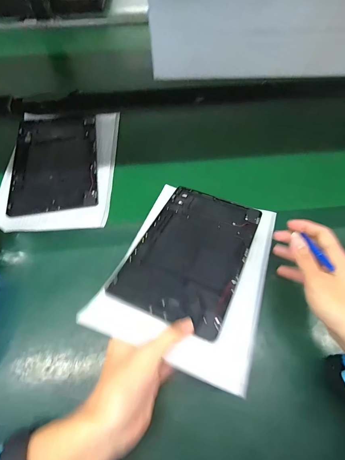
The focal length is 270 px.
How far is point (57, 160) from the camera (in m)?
0.512
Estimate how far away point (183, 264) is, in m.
0.394
